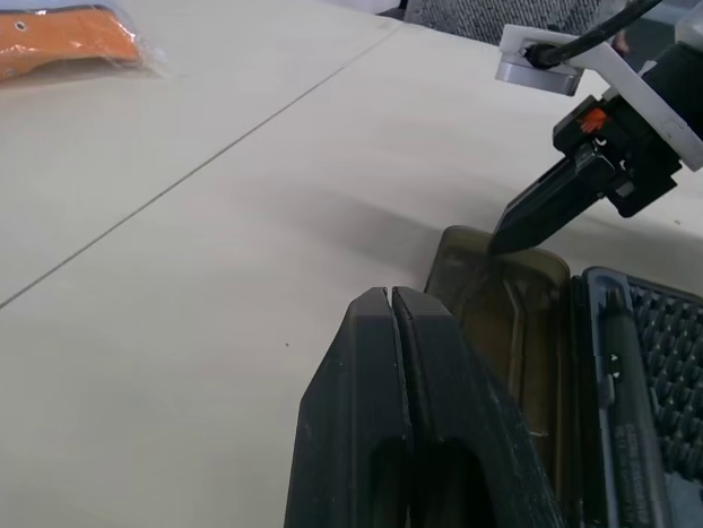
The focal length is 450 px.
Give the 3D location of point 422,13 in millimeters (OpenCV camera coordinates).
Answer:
(129, -461, 815)

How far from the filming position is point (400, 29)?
68.9 centimetres

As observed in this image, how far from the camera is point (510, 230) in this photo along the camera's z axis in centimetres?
24.6

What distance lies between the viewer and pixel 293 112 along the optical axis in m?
0.396

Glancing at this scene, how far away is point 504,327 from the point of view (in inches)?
9.19

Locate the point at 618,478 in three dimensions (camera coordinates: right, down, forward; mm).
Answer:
(98, 79, 162)

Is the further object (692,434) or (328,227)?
(328,227)

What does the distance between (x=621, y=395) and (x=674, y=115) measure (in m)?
0.125

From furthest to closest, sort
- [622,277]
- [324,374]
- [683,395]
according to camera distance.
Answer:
[622,277], [683,395], [324,374]

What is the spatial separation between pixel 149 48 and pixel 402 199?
34.7 centimetres

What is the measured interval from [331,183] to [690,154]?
20.2cm

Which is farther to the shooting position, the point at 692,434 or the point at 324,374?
the point at 692,434

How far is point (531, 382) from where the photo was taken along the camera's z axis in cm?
21.1

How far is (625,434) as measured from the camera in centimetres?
17.4

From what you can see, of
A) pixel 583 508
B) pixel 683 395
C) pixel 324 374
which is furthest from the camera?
pixel 683 395

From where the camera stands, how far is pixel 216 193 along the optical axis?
0.292 meters

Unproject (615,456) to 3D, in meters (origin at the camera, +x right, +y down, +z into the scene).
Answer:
(0.101, 0.073, 0.168)

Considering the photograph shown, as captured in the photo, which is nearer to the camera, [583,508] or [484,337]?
[583,508]

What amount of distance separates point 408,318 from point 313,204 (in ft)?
0.750

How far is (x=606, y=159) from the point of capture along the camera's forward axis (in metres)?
0.213

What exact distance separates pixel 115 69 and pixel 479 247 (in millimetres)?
380

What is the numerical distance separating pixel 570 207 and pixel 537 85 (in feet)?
0.209

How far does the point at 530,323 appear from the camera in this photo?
0.780ft
